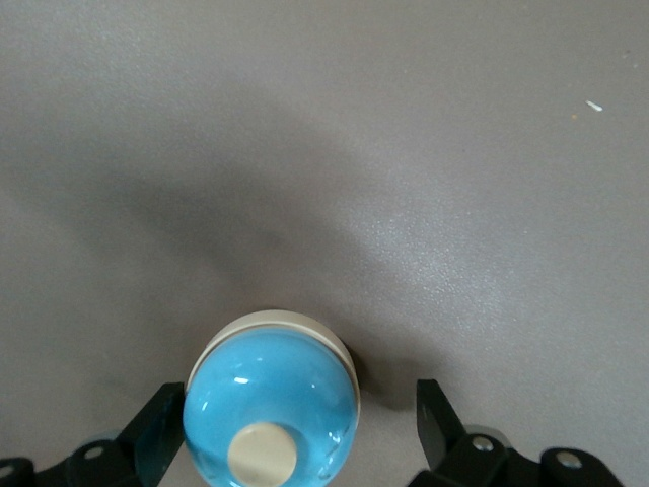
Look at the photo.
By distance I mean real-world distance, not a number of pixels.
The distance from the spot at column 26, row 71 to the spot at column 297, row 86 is 98mm.
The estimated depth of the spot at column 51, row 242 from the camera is 145mm.
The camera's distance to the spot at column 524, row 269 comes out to 149mm.
